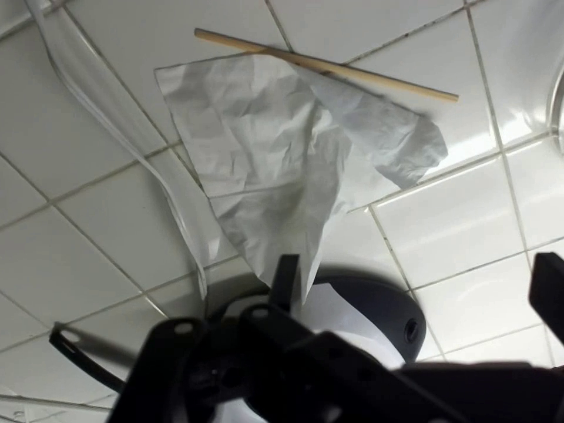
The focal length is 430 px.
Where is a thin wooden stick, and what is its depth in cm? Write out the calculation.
Location: (314, 63)
Edge pixels: (194, 33), (457, 100)
Apparent span = √((457 − 194)² + (100 − 33)²) = 271 px
Real span ≈ 18.3 cm
Distance = focal length × real span / apparent span = 430 × 18.3 / 271 = 29.0 cm
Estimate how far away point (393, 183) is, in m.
0.34
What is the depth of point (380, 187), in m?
0.35
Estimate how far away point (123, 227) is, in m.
0.36
